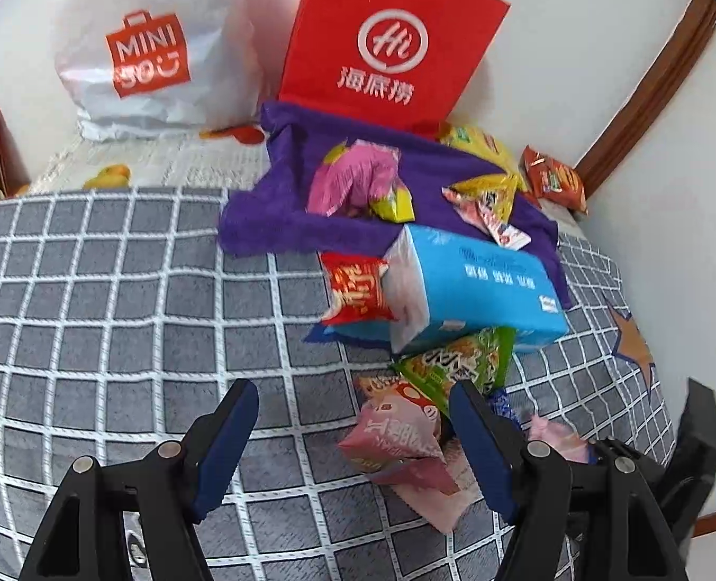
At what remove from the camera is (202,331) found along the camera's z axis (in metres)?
0.200

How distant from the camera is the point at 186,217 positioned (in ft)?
0.792

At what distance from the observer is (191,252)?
0.744 ft

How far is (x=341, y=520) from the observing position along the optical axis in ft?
0.511

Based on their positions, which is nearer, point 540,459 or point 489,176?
point 540,459

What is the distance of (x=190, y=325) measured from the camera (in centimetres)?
19.8

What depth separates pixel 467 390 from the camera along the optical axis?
10.0 centimetres

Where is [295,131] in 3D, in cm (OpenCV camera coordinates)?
(-6.9, -17.8, 32.9)

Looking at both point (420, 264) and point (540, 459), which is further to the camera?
point (420, 264)

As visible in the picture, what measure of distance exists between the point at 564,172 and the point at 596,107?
18.2 cm

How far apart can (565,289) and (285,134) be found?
375mm

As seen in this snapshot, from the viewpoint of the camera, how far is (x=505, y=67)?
16.62 inches

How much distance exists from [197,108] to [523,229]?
42.7 cm

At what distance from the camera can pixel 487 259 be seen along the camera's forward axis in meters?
0.249

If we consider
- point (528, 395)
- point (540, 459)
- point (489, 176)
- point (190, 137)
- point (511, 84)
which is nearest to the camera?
point (540, 459)

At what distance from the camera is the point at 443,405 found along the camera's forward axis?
18.8 cm

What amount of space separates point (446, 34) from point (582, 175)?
0.549 m

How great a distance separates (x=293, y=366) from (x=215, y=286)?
3.24 inches

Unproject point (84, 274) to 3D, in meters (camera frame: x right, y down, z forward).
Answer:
(-0.208, -0.014, 0.183)

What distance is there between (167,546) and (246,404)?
6.0cm

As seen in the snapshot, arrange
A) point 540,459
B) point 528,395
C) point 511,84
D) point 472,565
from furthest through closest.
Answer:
point 511,84 → point 528,395 → point 472,565 → point 540,459

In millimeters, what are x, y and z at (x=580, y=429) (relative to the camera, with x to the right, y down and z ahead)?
(225, 138, 249)

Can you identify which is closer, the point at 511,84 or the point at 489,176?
the point at 489,176
